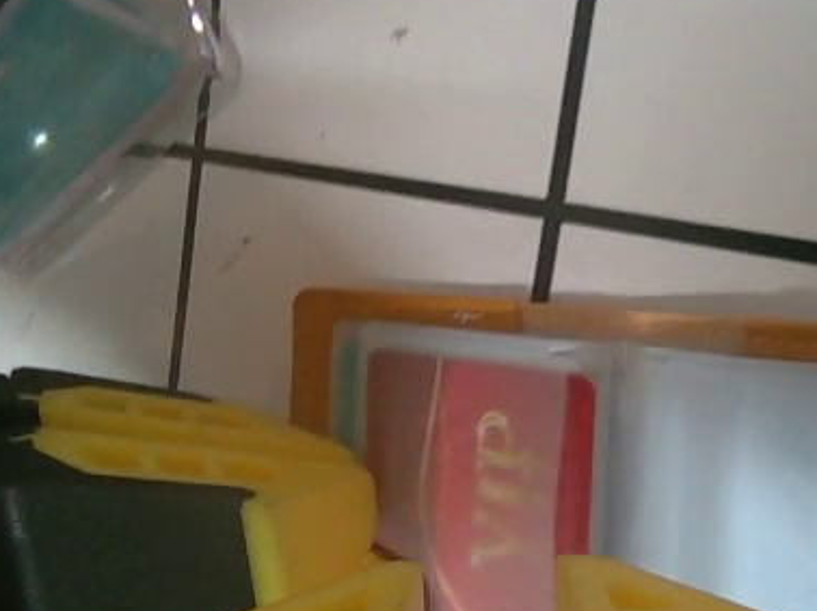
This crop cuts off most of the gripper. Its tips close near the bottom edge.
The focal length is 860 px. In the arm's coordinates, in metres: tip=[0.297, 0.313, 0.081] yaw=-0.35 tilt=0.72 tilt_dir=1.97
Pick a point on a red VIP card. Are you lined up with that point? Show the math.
Red VIP card: at (478, 445)
Spot straight below the gripper: (663, 504)
Gap right in the picture ≈ -0.035 m
Gap up in the picture ≈ 0.008 m
Picture right, in the arm's axes = (cos(yaw), sin(yaw)) = (cos(-0.35), sin(-0.35)) = (0.939, -0.343)
Picture up, in the arm's axes = (-sin(yaw), cos(yaw)) = (0.343, 0.939)
Move = gap right * picture right + gap up * picture up = -0.035 * (0.939, -0.343) + 0.008 * (0.343, 0.939) = (-0.030, 0.020) m
Target = tip + move = (0.297, 0.313) + (-0.030, 0.020) = (0.267, 0.333) m
Distance to move = sqrt((-0.030)^2 + 0.020^2) = 0.036 m
Lined up (within 0.02 m)? 0.036 >= 0.02, so no
